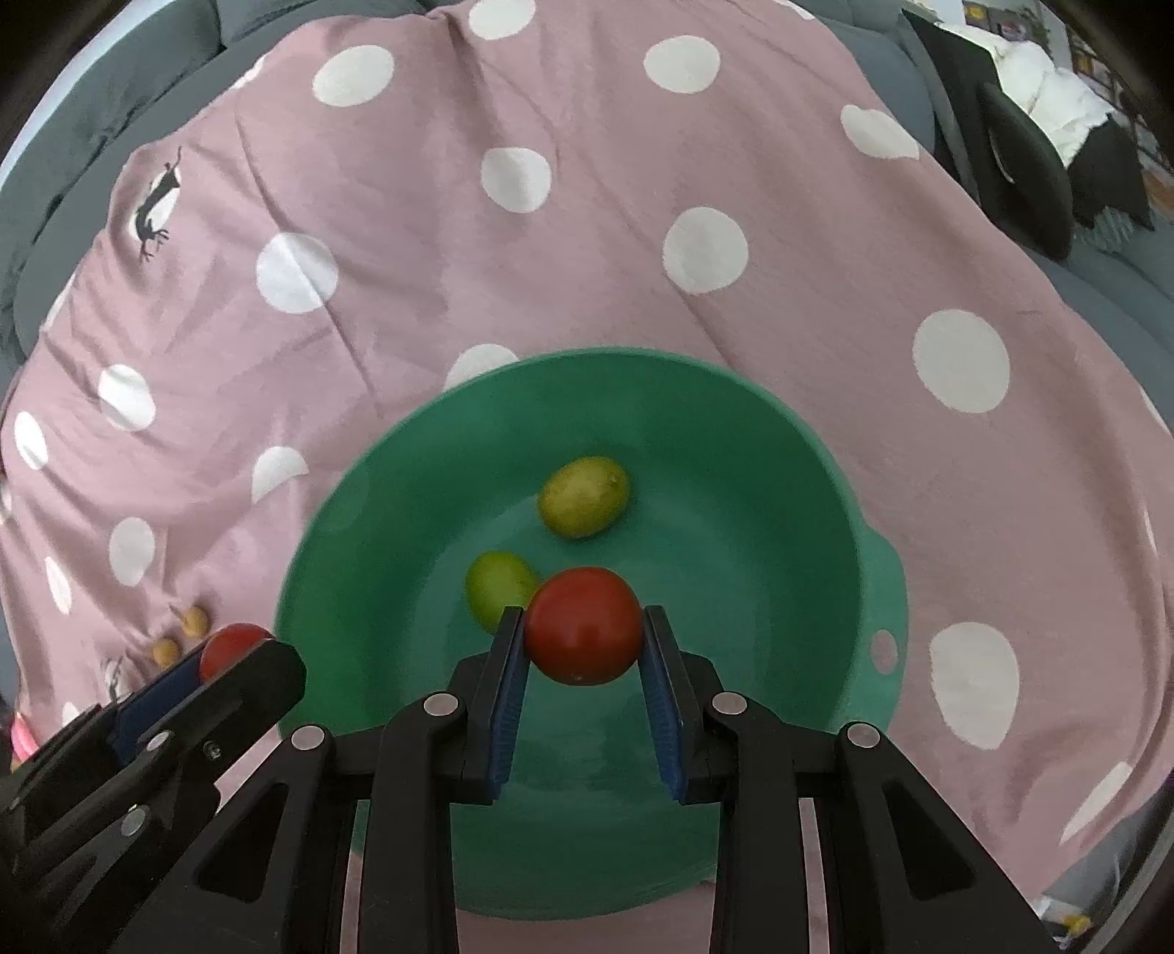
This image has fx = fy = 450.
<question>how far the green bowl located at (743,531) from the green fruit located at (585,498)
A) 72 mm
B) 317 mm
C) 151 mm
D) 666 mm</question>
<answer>A)</answer>
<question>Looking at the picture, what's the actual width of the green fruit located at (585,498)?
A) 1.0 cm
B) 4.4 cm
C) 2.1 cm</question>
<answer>B)</answer>
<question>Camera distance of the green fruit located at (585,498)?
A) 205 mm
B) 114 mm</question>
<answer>A)</answer>
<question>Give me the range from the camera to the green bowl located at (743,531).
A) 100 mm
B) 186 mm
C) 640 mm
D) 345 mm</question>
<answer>B)</answer>
